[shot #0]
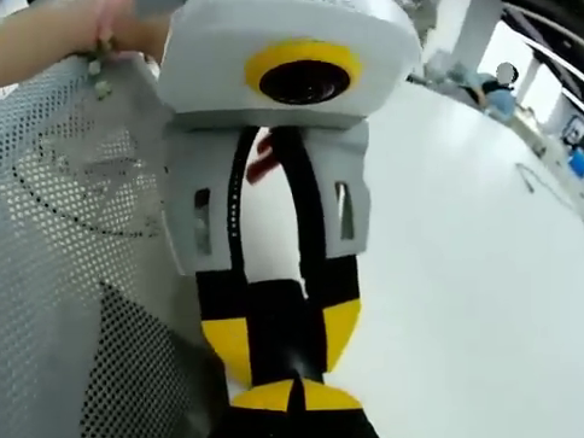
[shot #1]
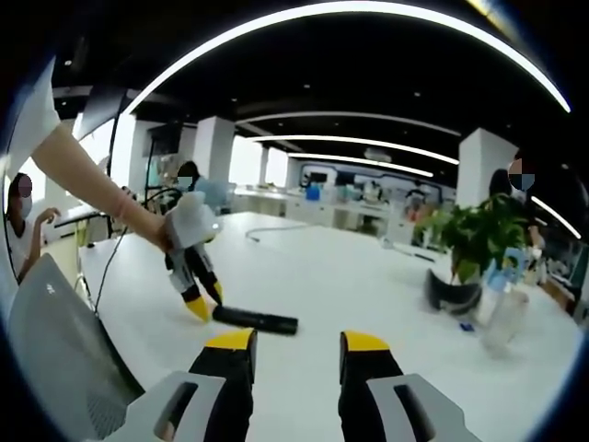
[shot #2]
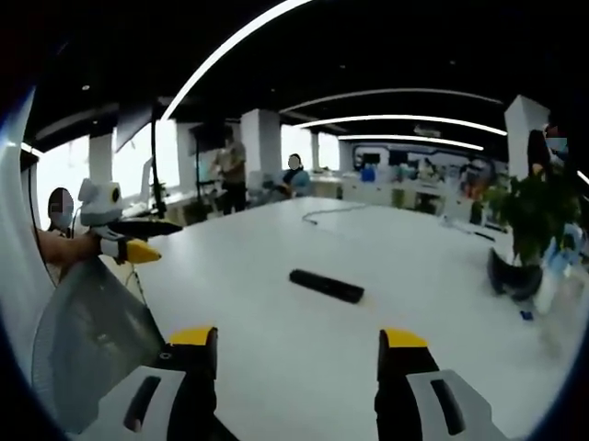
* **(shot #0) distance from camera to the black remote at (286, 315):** 126 millimetres
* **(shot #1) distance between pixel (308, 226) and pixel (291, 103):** 2699 millimetres
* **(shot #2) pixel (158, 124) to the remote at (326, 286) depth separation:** 2203 millimetres
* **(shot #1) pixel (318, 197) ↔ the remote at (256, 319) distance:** 3260 millimetres
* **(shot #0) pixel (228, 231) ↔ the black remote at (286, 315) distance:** 58 millimetres
